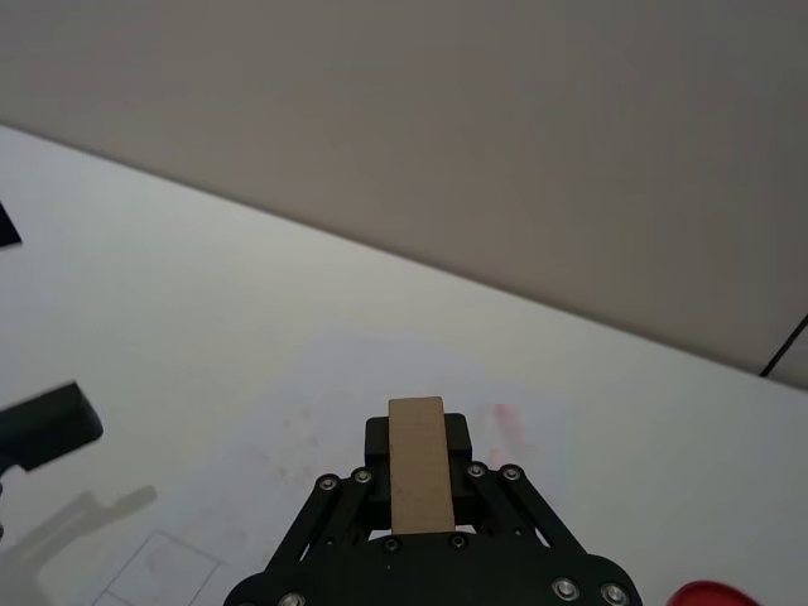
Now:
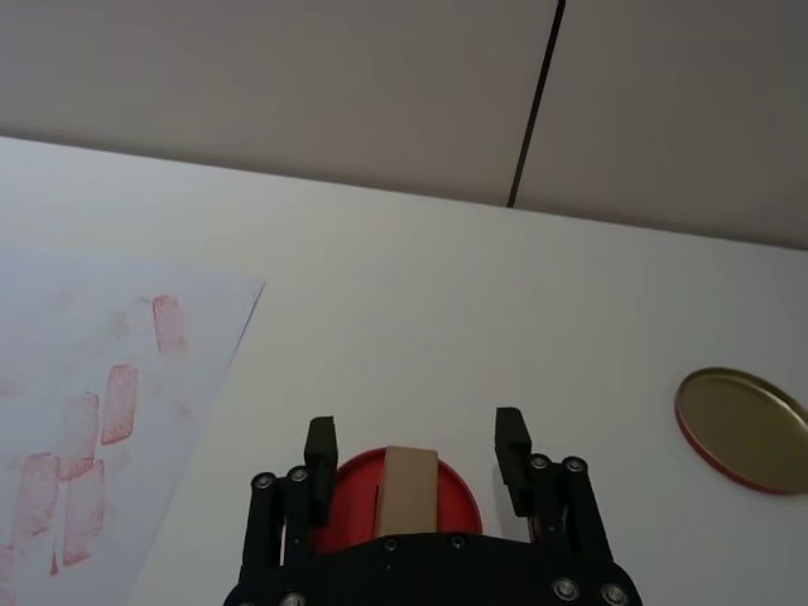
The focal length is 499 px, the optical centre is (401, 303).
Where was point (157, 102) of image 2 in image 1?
[483, 240]
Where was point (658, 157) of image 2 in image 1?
out of view
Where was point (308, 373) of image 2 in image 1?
[624, 500]
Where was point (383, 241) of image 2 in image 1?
[664, 391]
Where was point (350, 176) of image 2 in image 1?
[625, 323]
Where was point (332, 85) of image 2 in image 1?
[640, 257]
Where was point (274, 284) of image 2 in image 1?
[582, 413]
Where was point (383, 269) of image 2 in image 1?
[668, 418]
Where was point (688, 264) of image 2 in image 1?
out of view
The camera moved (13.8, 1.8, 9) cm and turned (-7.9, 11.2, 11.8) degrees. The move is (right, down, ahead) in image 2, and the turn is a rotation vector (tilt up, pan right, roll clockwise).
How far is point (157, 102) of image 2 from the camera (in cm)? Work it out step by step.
Match in image 1: (483, 240)
Lens distortion: small
With the camera's turn undone = (483, 240) rotated by (7.9, -11.2, -11.8) degrees = (364, 164)
Shift in x = 364 - 157 = 207 px
Pixels from centre = 364 - 401 = -37 px
Depth = (focal length * move right - pixels from centre * move ahead) / shift = (499 * 13.8 - (-37) * 9) / 207 = (6886.2 - (-333)) / 207 = 7219.2 / 207 = 34.9 cm
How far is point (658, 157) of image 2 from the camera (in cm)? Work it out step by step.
Match in image 1: out of view, so can't triangulate
Depth by eye: about 31.7 cm
